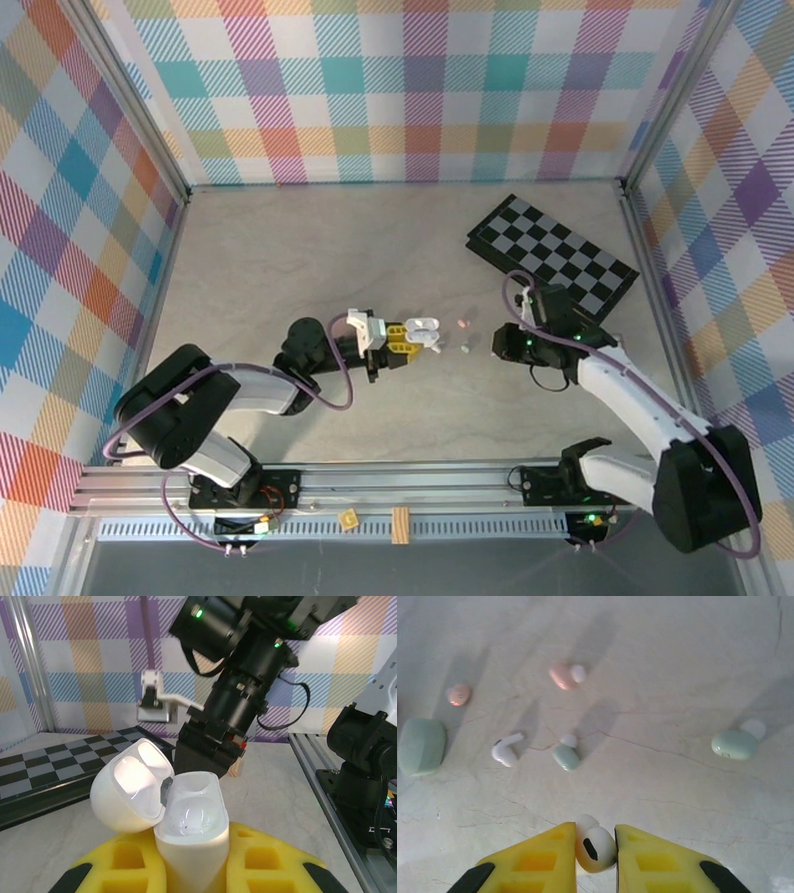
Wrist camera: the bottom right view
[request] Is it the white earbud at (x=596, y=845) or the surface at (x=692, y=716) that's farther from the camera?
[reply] the surface at (x=692, y=716)
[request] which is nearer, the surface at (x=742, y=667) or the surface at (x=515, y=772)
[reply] the surface at (x=742, y=667)
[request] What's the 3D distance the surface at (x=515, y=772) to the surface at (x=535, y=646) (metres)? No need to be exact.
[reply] approx. 0.11 m
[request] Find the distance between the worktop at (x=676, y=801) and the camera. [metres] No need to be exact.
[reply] approx. 0.15 m
